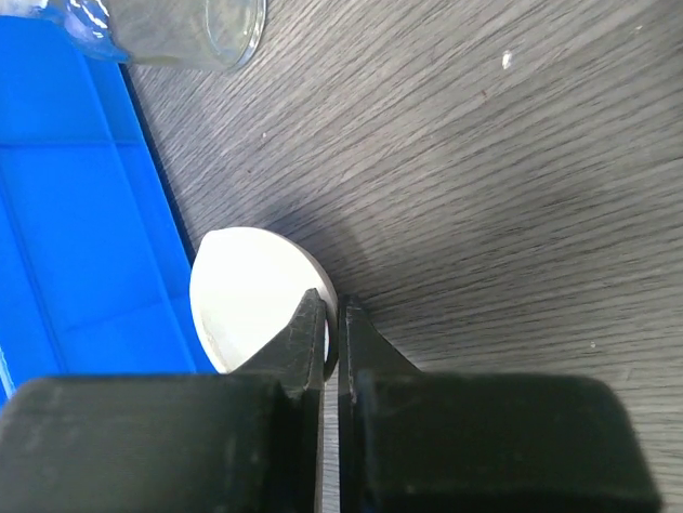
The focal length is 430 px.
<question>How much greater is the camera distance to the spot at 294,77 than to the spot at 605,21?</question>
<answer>5.9 centimetres</answer>
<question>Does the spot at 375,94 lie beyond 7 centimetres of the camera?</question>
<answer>Yes</answer>
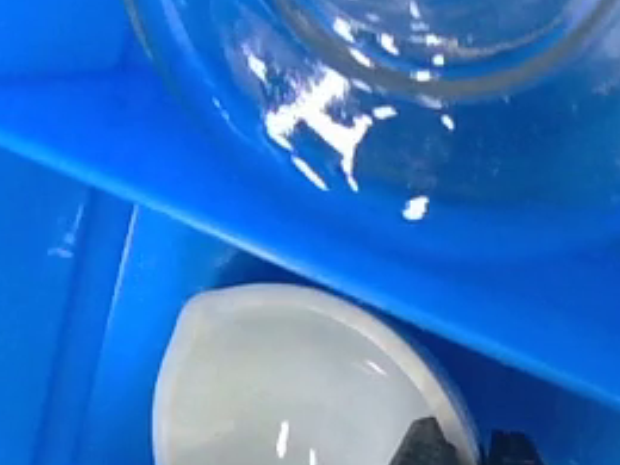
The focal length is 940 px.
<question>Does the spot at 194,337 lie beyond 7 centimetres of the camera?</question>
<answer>Yes</answer>
